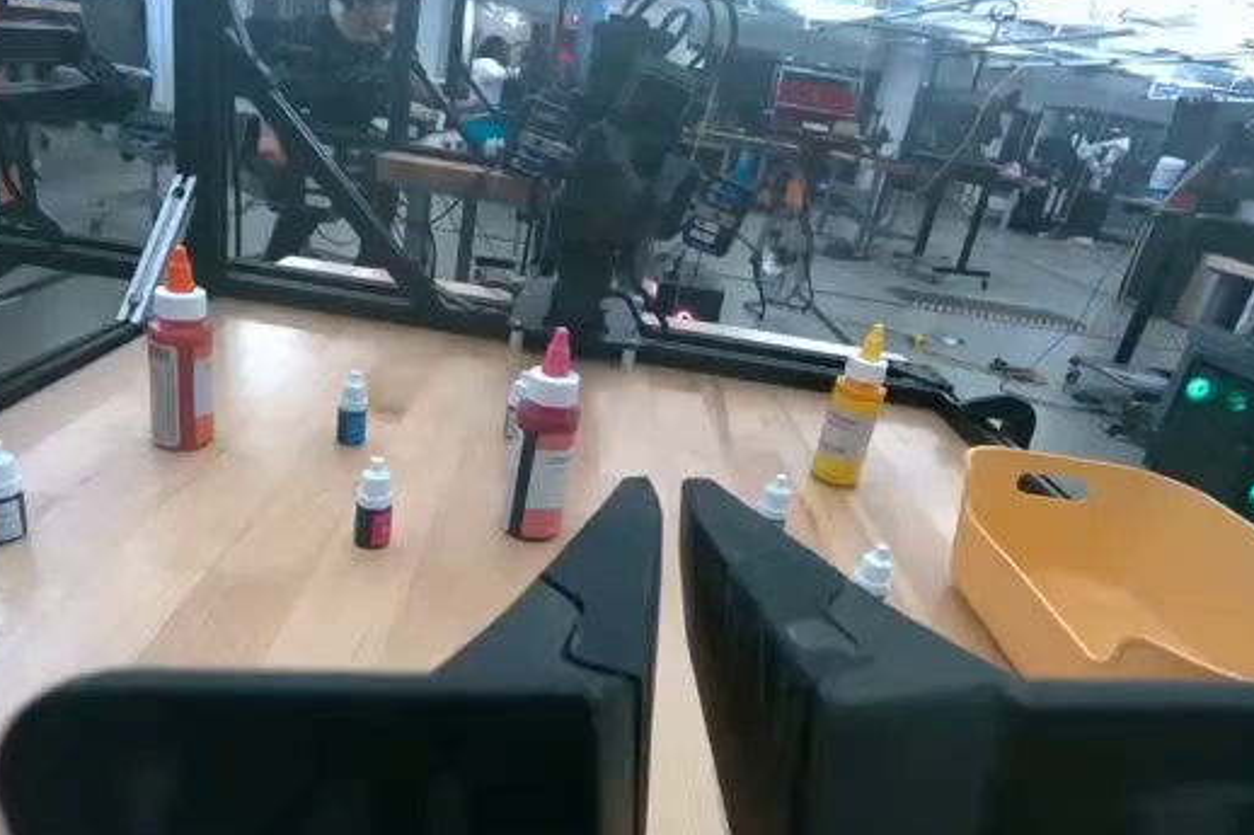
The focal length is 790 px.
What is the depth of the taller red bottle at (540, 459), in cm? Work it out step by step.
True size ≈ 11.8 cm
Edge pixels: (528, 539), (560, 331)
Size in pixels = √((560 − 528)² + (539 − 331)²) = 210 px
Depth = focal length × true size / size in pixels = 790 × 11.8 / 210 = 44.4 cm
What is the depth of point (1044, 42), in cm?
426.6
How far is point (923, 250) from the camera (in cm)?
472.5
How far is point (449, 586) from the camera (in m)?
0.39
